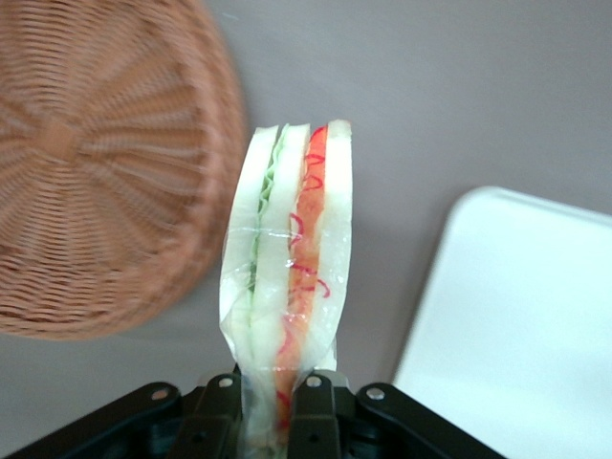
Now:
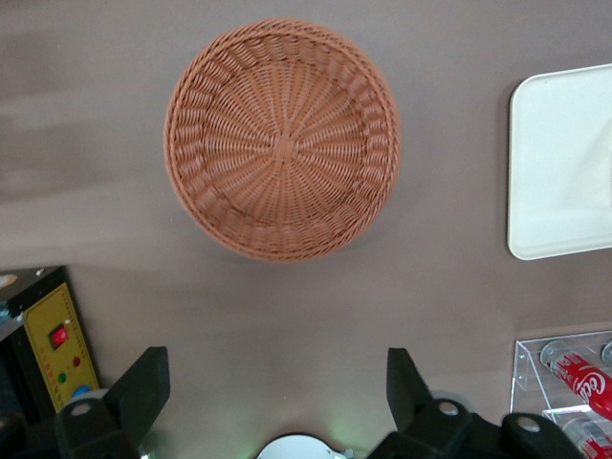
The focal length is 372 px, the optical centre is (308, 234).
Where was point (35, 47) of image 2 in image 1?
out of view
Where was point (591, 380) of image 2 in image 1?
out of view
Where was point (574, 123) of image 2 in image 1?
[532, 281]
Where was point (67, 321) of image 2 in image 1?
out of view
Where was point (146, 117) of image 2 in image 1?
out of view
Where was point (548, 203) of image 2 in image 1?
[459, 381]
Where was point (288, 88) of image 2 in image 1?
[93, 43]
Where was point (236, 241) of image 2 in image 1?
out of view
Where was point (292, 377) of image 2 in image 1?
out of view
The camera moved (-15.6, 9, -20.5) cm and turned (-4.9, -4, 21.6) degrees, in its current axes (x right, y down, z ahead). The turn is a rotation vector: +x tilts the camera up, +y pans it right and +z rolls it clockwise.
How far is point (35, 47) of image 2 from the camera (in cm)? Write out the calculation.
In image 1: out of view, so can't triangulate
Depth by eye ≈ 46.2 cm
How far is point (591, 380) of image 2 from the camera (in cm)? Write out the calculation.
In image 1: out of view, so can't triangulate
Depth by eye ≈ 53.1 cm
